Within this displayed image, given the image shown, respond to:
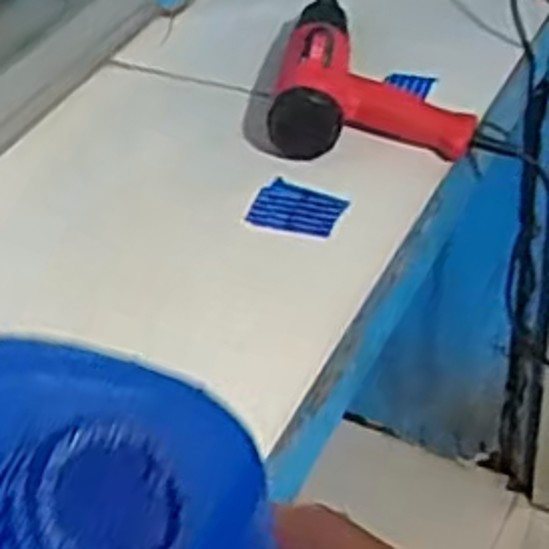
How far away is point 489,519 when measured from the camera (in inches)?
65.62

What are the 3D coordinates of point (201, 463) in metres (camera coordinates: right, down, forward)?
(-0.020, 0.050, 0.302)

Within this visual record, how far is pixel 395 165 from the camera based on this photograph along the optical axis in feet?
3.394

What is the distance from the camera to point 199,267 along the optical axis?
38.70 inches

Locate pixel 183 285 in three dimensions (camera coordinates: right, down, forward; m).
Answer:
(-0.080, 0.009, 0.984)

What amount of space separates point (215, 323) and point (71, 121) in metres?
0.247

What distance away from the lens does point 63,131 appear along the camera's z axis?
3.429 ft

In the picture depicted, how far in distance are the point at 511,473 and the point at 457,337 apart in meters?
0.255

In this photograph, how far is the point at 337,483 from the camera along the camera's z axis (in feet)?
5.390

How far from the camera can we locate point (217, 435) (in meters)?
0.308

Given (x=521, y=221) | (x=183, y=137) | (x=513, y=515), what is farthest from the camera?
(x=513, y=515)

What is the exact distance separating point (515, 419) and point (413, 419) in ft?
0.528

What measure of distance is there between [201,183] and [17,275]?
0.601 feet

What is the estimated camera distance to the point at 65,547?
220mm

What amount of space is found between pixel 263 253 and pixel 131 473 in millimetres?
749

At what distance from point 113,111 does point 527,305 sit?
66.9 centimetres

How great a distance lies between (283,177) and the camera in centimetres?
102.7

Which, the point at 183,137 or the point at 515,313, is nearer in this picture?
the point at 183,137

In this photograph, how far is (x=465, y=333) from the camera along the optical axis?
61.09 inches

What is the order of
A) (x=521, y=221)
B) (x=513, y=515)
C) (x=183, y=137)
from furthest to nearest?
(x=513, y=515), (x=521, y=221), (x=183, y=137)

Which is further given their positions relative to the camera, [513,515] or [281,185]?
[513,515]

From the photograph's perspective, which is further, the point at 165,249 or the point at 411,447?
the point at 411,447

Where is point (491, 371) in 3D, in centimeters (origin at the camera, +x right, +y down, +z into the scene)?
(30.9, 13.7, 161.3)
